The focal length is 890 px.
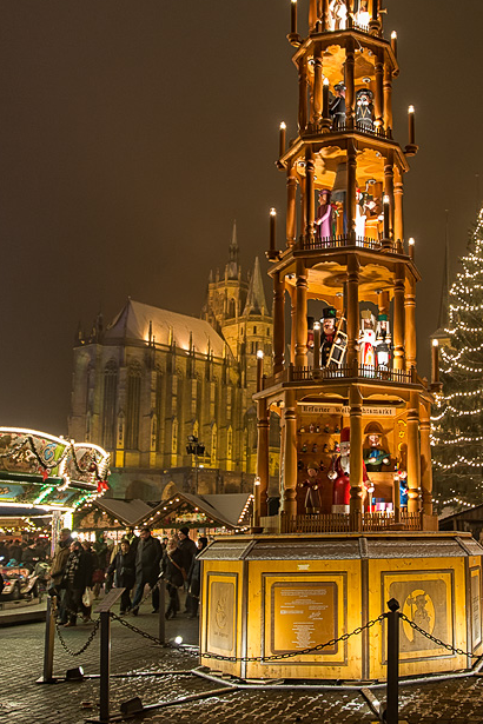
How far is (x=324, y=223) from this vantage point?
13.1 metres

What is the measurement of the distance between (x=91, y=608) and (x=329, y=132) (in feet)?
38.3

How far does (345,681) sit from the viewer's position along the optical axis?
1080 cm

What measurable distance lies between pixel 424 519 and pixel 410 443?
3.69ft

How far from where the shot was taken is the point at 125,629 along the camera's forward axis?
1816 cm

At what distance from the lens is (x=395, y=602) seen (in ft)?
28.1

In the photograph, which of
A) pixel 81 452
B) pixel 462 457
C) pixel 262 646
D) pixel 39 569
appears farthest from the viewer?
pixel 462 457

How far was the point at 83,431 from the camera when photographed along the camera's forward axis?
80396 millimetres

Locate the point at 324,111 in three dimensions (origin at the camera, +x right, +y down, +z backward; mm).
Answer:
(1305, -3934, -13717)

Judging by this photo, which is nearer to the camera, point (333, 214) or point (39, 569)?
point (333, 214)

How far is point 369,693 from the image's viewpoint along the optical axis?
10.1m

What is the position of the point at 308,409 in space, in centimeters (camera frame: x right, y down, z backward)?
(98, 68, -1316)

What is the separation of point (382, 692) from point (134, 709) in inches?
115

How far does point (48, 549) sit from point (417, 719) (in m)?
23.8

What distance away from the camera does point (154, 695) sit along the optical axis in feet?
33.8

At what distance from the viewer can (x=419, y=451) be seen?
12883 mm

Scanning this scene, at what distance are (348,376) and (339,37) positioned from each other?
5.16 metres

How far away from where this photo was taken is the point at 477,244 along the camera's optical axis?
103 feet

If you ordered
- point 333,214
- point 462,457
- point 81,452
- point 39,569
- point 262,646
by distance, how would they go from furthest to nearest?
point 462,457 → point 39,569 → point 81,452 → point 333,214 → point 262,646

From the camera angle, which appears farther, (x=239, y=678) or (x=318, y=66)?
(x=318, y=66)

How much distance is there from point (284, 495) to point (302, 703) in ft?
9.63

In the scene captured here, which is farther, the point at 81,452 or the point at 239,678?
the point at 81,452

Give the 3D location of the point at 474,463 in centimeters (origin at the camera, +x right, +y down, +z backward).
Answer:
(788, 340, -3056)
